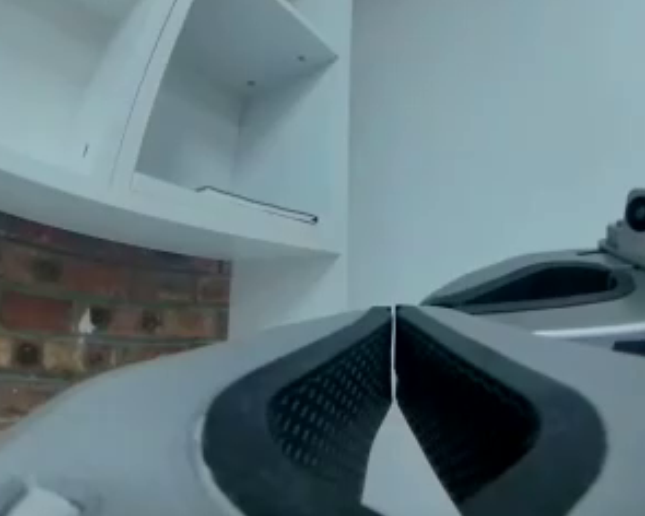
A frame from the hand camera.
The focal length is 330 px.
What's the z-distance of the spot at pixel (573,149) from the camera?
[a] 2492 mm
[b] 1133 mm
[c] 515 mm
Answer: [c]
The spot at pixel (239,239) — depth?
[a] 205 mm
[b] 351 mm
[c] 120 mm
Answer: [b]
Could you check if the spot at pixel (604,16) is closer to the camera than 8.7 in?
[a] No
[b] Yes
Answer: [a]
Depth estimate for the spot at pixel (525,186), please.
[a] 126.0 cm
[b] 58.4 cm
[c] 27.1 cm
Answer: [b]
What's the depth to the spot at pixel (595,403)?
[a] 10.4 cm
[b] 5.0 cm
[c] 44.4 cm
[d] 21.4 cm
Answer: [b]
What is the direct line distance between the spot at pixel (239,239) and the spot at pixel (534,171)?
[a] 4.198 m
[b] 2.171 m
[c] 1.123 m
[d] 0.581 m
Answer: [d]
